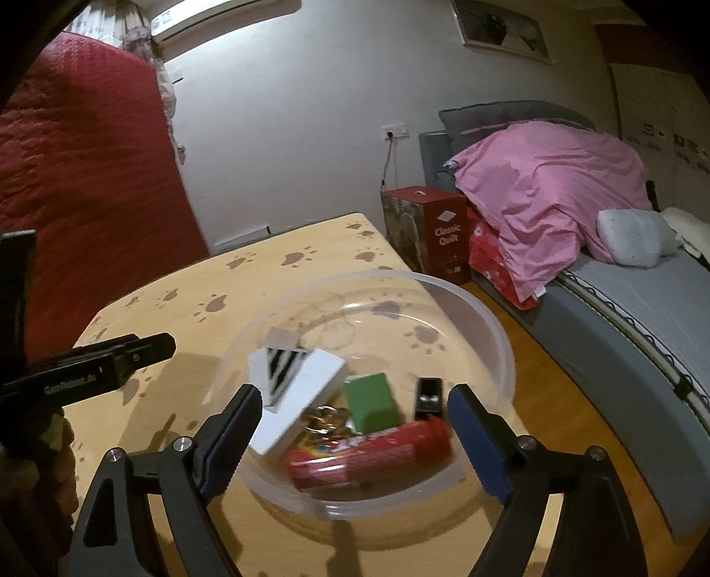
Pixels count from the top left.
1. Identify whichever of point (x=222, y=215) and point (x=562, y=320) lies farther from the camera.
Point (x=222, y=215).
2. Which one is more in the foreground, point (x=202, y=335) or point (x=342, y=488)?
Point (x=342, y=488).
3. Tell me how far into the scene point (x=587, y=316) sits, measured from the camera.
Roughly 705 millimeters.
